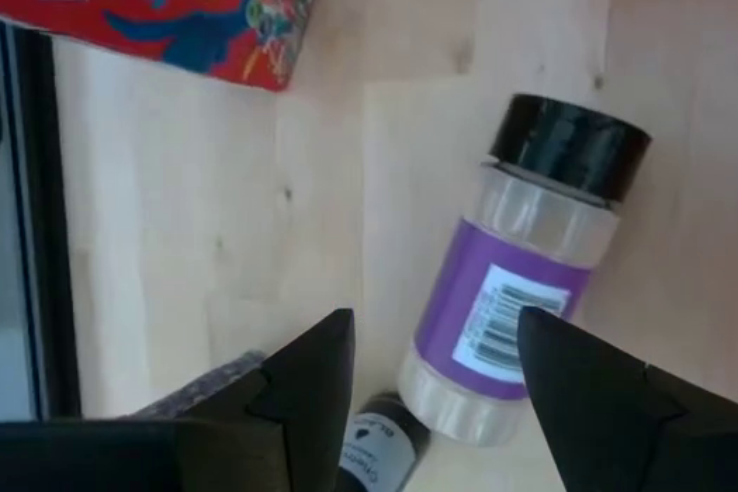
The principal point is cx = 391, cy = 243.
How far is the small dark bottle from the fingertips along the camera's axes (x right, y down, z forward)? Express x, y, z in centimetres as the signed offset from the fingertips to it.
[-1.2, 5.4, 6.3]
